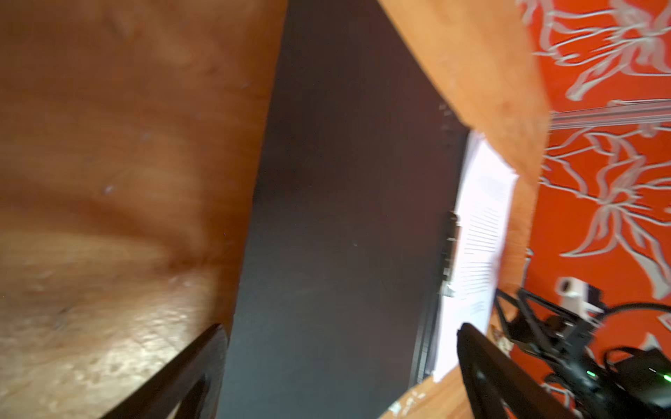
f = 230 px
* **camera-to-point (337,226) distance:** 16.1 cm.
* **point (167,404) to point (426,38) dist:** 27.8 cm.
* **point (235,169) distance to camera:** 12.1 cm.
* **camera-to-point (426,38) distance:** 21.8 cm.
* **nearer the camera, point (186,115) or point (246,188):** Point (186,115).
* **distant one of point (167,404), point (186,43):** Point (186,43).
